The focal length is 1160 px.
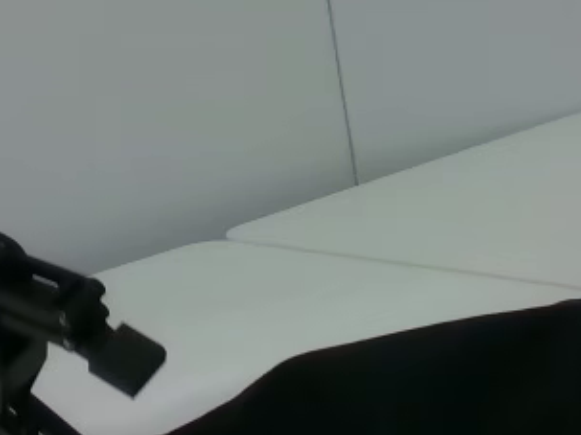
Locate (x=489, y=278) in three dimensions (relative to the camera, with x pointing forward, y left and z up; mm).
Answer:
(694, -117, -36)

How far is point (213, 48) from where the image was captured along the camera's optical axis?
966 mm

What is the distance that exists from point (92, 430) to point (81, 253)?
1.240ft

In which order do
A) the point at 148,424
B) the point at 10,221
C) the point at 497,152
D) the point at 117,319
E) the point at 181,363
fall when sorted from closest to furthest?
the point at 148,424 < the point at 181,363 < the point at 117,319 < the point at 10,221 < the point at 497,152

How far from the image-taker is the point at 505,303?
0.64 m

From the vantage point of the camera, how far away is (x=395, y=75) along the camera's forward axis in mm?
1073

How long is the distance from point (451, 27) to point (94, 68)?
0.37 meters

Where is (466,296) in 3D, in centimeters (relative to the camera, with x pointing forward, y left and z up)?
(66.7, -10.0, -4.4)

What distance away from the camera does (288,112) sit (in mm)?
1013

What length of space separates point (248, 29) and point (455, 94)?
23.9 centimetres

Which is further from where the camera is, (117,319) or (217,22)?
(217,22)

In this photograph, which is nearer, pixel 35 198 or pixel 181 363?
pixel 181 363

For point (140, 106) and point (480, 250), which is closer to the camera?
point (480, 250)

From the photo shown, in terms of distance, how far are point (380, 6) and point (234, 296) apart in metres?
0.41

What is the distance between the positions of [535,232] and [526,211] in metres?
0.07

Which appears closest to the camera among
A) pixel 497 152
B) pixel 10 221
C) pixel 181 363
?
pixel 181 363

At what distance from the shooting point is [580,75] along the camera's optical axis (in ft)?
3.93

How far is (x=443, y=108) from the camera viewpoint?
1108 millimetres

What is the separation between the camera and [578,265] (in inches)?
27.23

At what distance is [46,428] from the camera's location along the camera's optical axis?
0.45m

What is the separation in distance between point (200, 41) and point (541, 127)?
384 mm

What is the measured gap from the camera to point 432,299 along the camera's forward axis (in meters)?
0.67

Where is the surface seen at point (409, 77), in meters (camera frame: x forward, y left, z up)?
(1.082, -0.111, 0.131)
